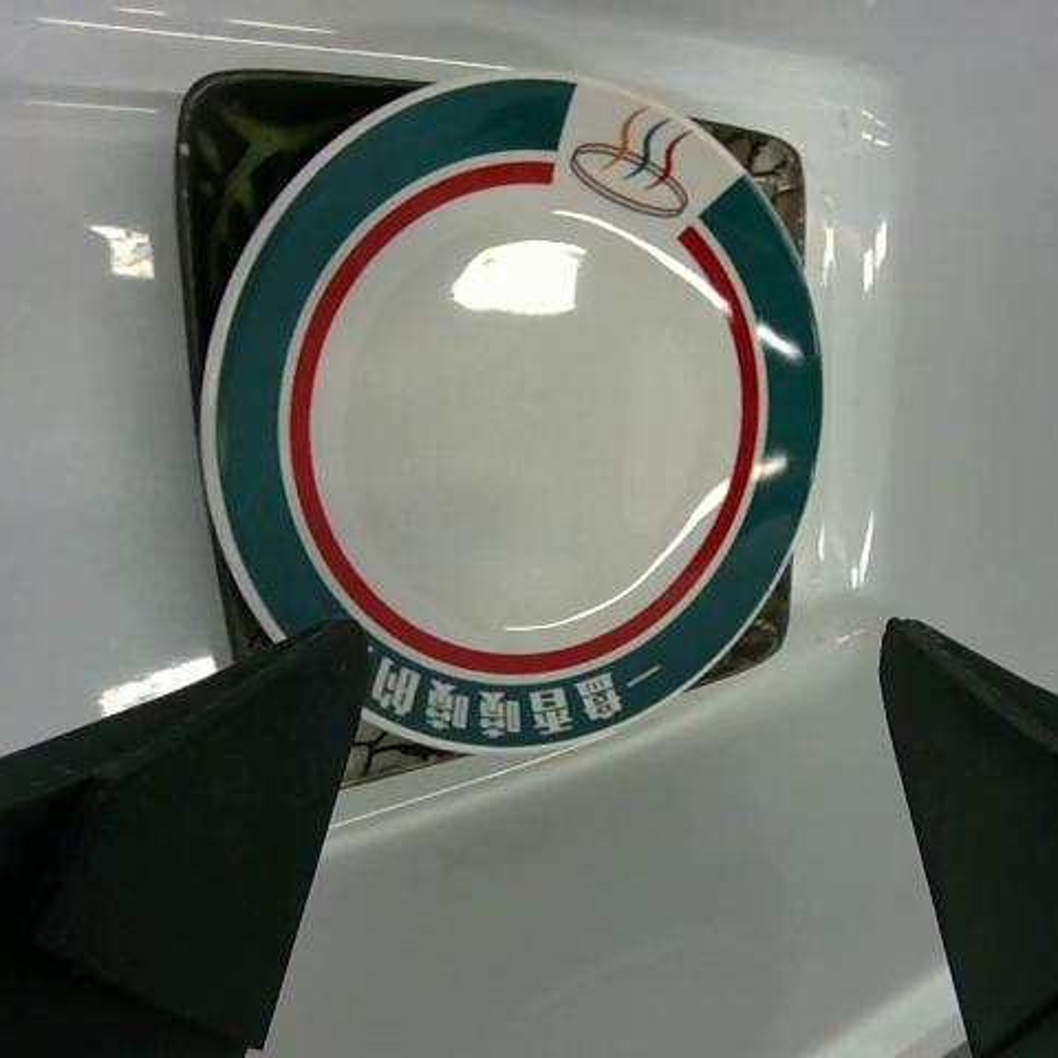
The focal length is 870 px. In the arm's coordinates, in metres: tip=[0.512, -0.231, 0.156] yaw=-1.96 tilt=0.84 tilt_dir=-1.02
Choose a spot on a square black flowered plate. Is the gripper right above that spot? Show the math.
Square black flowered plate: pixel (254, 126)
Spot straight below the gripper: (414, 520)
Error right in the picture ≈ -0.032 m
Error up in the picture ≈ 0.098 m
Picture right, in the arm's axes = (cos(yaw), sin(yaw)) = (cos(-1.96), sin(-1.96)) = (-0.379, -0.925)
Picture up, in the arm's axes = (-sin(yaw), cos(yaw)) = (0.925, -0.379)
Move = error right × picture right + error up × picture up = -0.032 × (-0.379, -0.925) + 0.098 × (0.925, -0.379) = (0.103, -0.008) m
New position = tip + move = (0.512, -0.231) + (0.103, -0.008) = (0.615, -0.239) m
Length of the move = √(0.103² + (-0.008)²) = 0.103 m
Lined up (within 0.02 m)? 0.103 ≥ 0.02, so no
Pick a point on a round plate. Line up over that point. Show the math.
Round plate: pixel (512, 380)
Spot straight below the gripper: (414, 520)
Error right in the picture ≈ 0.031 m
Error up in the picture ≈ 0.038 m
Picture right, in the arm's axes = (cos(yaw), sin(yaw)) = (cos(-1.96), sin(-1.96)) = (-0.379, -0.925)
Picture up, in the arm's axes = (-sin(yaw), cos(yaw)) = (0.925, -0.379)
Move = error right × picture right + error up × picture up = 0.031 × (-0.379, -0.925) + 0.038 × (0.925, -0.379) = (0.023, -0.043) m
New position = tip + move = (0.512, -0.231) + (0.023, -0.043) = (0.535, -0.274) m
Length of the move = √(0.023² + (-0.043)²) = 0.049 m
Lined up before the move (within 0.02 m)? 0.049 ≥ 0.02, so no
